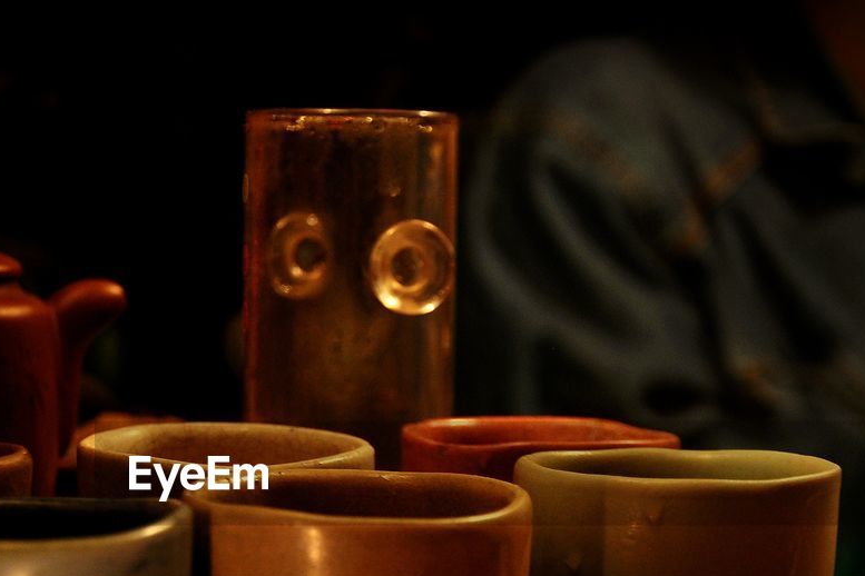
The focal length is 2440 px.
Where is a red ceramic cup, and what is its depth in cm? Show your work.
Pixel: (513, 440)
Edge pixels: (403, 448), (674, 435)
Apparent span = √((674 - 403)² + (448 - 435)²) = 271 px
Actual span ≈ 6.1 cm
Depth = focal length × actual span / apparent span = 2440 × 6.1 / 271 = 54.9 cm
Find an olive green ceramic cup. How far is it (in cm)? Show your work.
Pixel: (680, 559)
Edge pixels: (532, 557), (832, 565)
Apparent span = √((832 - 532)² + (565 - 557)²) = 300 px
Actual span ≈ 5.9 cm
Depth = focal length × actual span / apparent span = 2440 × 5.9 / 300 = 48.0 cm
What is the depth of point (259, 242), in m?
0.599
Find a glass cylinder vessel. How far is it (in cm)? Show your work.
Pixel: (350, 268)
Edge pixels: (350, 111), (381, 464)
Apparent span = √((381 - 350)² + (464 - 111)²) = 354 px
Actual span ≈ 8.6 cm
Depth = focal length × actual span / apparent span = 2440 × 8.6 / 354 = 59.3 cm
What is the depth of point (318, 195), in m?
0.589
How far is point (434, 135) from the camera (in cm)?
59.5
